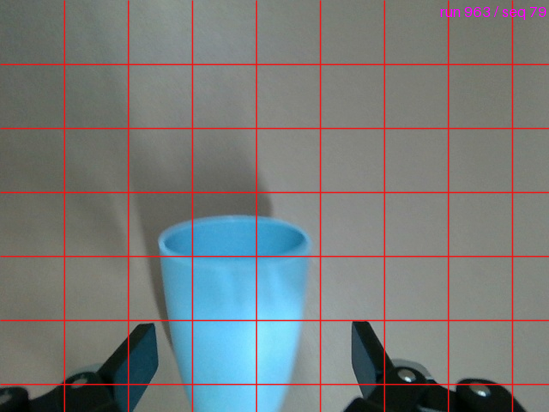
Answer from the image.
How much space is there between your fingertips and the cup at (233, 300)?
0.8 inches
